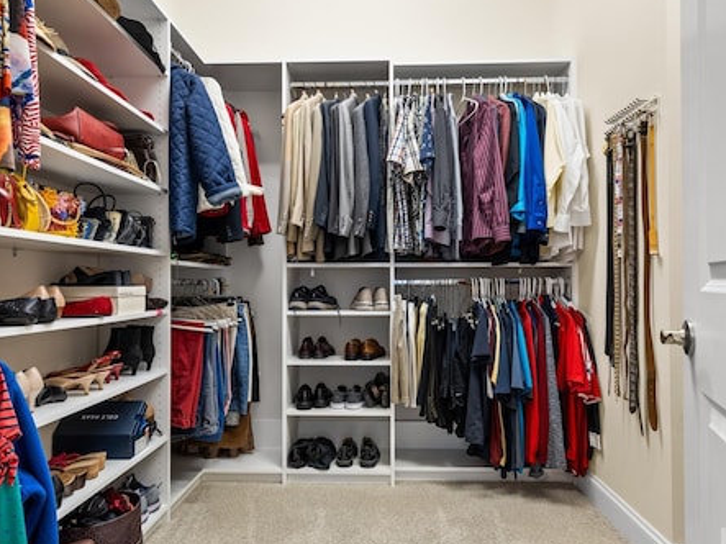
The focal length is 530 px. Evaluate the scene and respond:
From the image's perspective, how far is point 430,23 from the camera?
3110mm

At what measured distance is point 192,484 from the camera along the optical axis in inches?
102

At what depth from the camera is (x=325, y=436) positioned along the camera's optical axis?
302 cm

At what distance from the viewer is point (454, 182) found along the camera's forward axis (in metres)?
2.52

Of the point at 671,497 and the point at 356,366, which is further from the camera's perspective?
the point at 356,366

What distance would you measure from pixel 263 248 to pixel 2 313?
1.80m

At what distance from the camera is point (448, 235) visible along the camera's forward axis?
2509 millimetres

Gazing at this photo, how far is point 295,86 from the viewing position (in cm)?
292

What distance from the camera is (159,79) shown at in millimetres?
2258

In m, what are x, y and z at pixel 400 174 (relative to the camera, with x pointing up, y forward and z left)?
(0.48, 2.58, -0.19)

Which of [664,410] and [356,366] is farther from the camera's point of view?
[356,366]

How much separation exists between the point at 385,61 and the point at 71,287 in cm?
186

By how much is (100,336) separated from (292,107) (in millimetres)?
1422

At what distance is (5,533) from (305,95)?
2302 mm

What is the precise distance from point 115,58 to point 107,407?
54.9 inches

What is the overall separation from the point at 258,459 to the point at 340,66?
2176 millimetres

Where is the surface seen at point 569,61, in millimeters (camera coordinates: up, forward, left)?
(1086, 2712, -1066)

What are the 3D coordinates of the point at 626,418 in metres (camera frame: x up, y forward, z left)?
(-0.59, 2.13, -1.07)

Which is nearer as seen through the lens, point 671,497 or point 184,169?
point 671,497

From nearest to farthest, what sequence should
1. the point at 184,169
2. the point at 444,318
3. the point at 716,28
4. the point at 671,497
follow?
1. the point at 716,28
2. the point at 671,497
3. the point at 184,169
4. the point at 444,318

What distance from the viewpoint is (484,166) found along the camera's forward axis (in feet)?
8.22

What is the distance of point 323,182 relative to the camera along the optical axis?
2583 millimetres

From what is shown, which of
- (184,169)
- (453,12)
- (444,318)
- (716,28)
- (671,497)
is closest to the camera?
(716,28)
